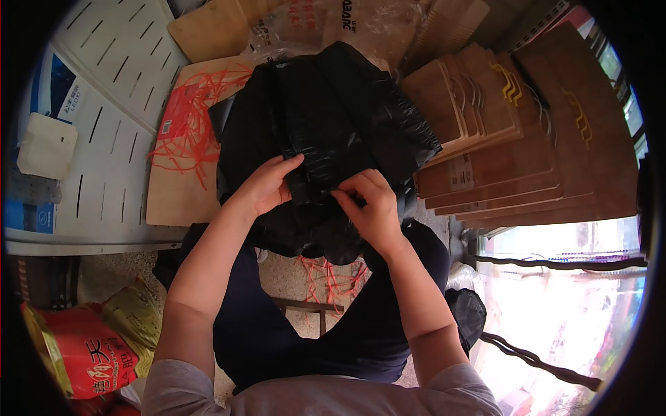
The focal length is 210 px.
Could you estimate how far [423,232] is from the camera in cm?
44.4

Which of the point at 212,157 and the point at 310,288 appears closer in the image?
the point at 212,157

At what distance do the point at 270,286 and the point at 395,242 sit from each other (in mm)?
657

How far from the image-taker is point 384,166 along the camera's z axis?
0.39m

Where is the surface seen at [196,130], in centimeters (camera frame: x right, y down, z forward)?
(-33.0, -19.1, 43.5)

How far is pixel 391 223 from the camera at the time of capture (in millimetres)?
283

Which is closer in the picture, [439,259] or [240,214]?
[240,214]

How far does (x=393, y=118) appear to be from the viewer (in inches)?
14.11

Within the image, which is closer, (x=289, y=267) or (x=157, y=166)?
(x=157, y=166)

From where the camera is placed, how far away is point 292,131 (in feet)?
1.16

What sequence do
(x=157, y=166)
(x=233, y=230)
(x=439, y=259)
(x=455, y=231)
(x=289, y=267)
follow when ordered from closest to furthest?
(x=233, y=230), (x=439, y=259), (x=157, y=166), (x=289, y=267), (x=455, y=231)

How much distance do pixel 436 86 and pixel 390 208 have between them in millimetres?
405

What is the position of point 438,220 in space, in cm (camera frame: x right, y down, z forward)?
(51.3, 6.4, 89.7)

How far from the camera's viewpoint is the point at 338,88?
1.271 feet

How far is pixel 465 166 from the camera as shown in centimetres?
52.4

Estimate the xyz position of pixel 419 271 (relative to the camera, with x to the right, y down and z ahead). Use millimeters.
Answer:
(141, 100, 299)

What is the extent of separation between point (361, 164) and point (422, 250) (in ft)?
0.69

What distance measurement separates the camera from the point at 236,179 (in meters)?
0.35

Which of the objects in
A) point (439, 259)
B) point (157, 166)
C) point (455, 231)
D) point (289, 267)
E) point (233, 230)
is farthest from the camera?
point (455, 231)

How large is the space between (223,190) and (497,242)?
1.29 m

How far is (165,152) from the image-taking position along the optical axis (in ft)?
1.38

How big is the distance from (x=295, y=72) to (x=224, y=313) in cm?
54.0

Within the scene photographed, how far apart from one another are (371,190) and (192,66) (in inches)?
27.51
